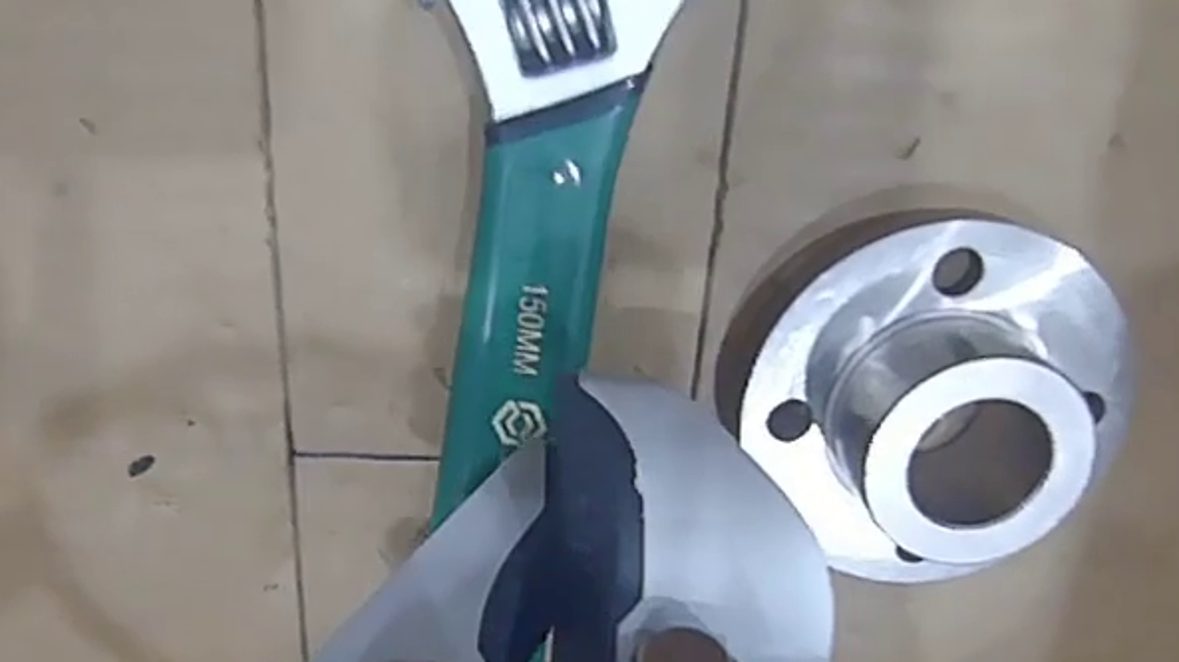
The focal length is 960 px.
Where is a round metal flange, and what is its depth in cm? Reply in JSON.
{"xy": [935, 396], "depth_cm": 12.3}
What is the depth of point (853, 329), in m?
0.13
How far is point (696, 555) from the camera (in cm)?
9.3
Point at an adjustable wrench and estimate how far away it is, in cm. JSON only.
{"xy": [577, 28], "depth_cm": 12.1}
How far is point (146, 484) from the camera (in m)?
0.15
